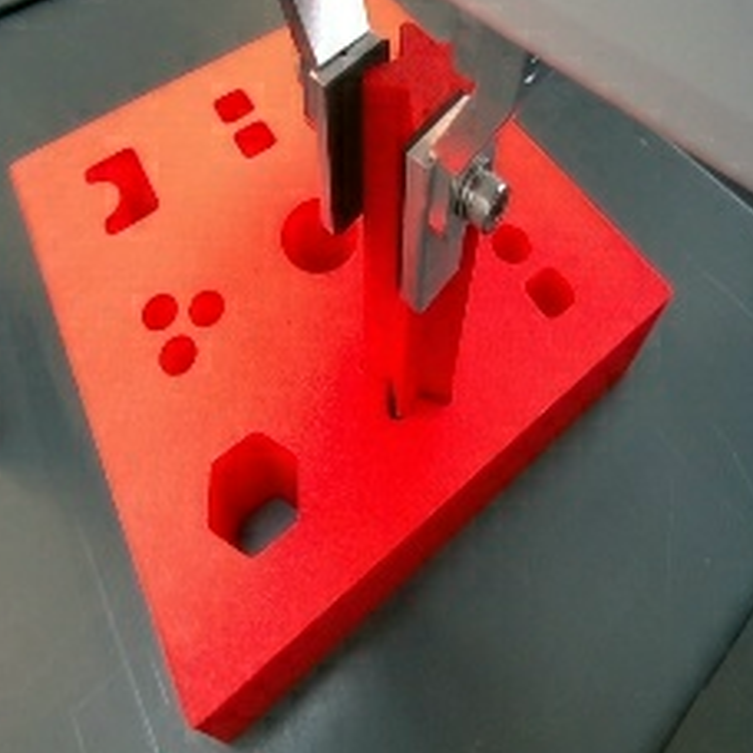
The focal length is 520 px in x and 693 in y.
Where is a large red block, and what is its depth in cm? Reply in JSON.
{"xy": [378, 553], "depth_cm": 17.4}
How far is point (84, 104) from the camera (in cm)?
35.4
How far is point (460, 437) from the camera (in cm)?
19.2
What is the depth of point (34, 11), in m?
0.405
